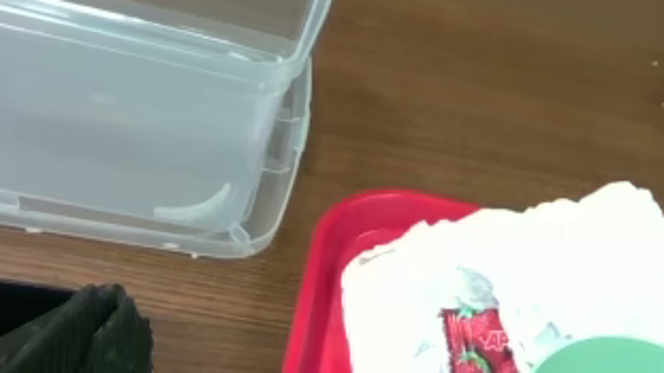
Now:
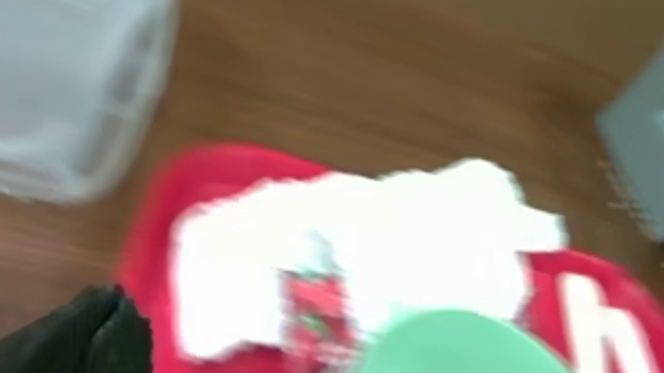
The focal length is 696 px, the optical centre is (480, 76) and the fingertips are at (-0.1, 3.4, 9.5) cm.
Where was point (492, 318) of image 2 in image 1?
[652, 343]
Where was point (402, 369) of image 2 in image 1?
out of view
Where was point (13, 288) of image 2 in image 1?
[207, 341]
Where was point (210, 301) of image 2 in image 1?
[376, 343]
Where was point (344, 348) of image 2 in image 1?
out of view
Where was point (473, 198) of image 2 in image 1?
[621, 221]
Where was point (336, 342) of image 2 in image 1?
out of view
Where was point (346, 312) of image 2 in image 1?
[508, 345]
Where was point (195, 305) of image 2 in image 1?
[362, 348]
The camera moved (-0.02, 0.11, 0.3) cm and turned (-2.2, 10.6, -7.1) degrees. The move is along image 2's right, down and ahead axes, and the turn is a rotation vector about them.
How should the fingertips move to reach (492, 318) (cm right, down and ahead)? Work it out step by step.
Match in image 1: (652, 343)
Lens distortion: small
With the camera's turn undone = (652, 343) rotated by (2.2, -10.6, 7.1) degrees = (488, 318)
Parallax in x = 488 - 492 = -4 px, too small to triangulate
Depth ≈ 28.6 cm
Right of the camera = (x - centre x) × depth / focal length = (492 - 480) × 28.6 / 696 = 0.5 cm
Down from the camera = (y - centre y) × depth / focal length = (318 - 76) × 28.6 / 696 = 9.9 cm
From the fingertips = (right, down, depth) - fingertips = (0.5, 9.9, 28.6) - (-0.1, 3.4, 9.5) = (0.6, 6.5, 19.1) cm
Is that point where the fingertips would close? no
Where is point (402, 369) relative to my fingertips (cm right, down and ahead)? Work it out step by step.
Match in image 1: out of view, so can't triangulate
Depth ≈ 27.7 cm
Right of the camera = (x - centre x) × depth / focal length = (402 - 480) × 27.7 / 696 = -3.1 cm
Down from the camera = (y - centre y) × depth / focal length = (369 - 76) × 27.7 / 696 = 11.7 cm
From the fingertips = (right, down, depth) - fingertips = (-3.1, 11.7, 27.7) - (-0.1, 3.4, 9.5) = (-3.0, 8.3, 18.2) cm
Is that point where the fingertips would close? no
